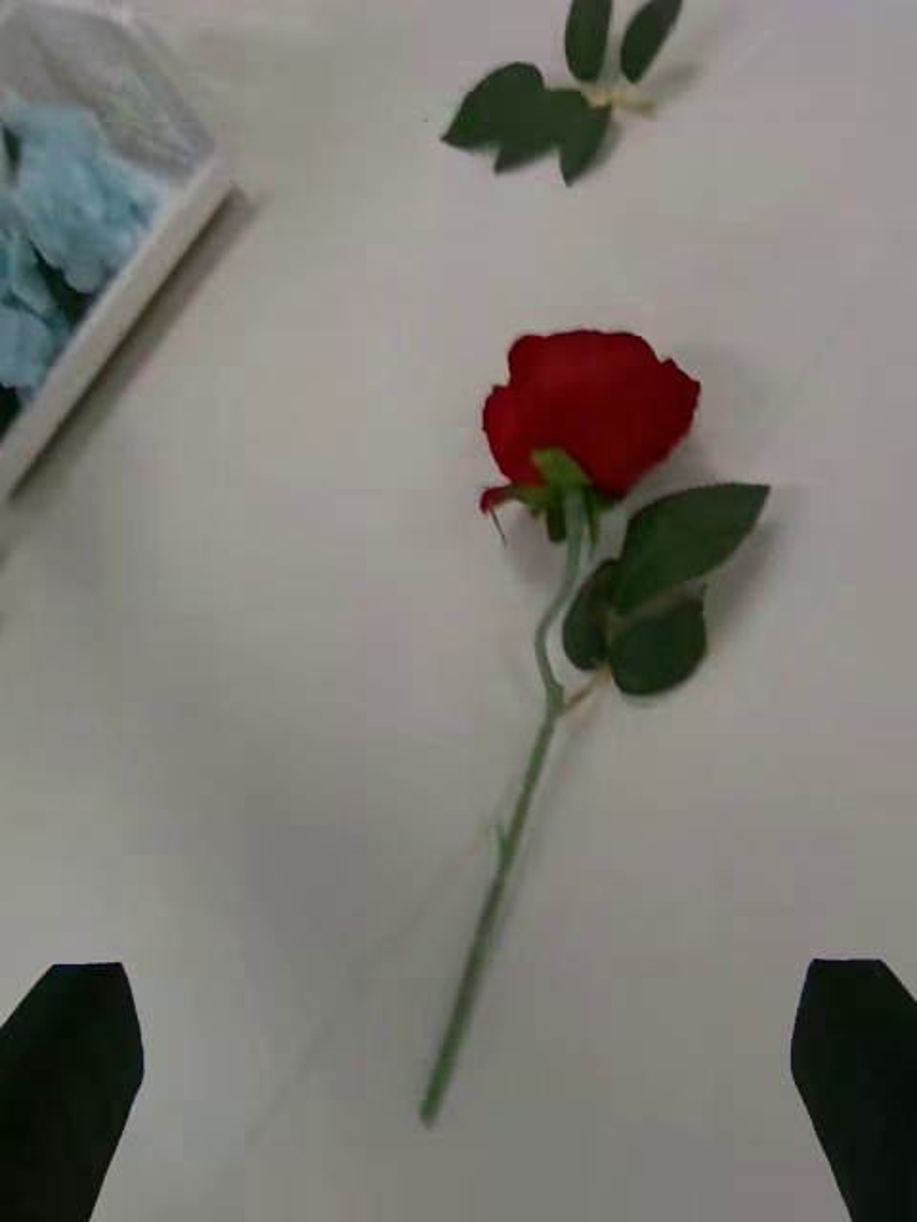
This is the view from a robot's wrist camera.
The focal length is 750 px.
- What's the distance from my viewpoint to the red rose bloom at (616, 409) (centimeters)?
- 27.8 cm
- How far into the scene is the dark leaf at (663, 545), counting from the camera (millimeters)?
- 282 mm
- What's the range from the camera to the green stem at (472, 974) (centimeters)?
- 29.6 cm
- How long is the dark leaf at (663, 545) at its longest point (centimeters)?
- 6.2 cm
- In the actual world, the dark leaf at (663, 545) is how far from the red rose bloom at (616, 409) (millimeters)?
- 54 mm
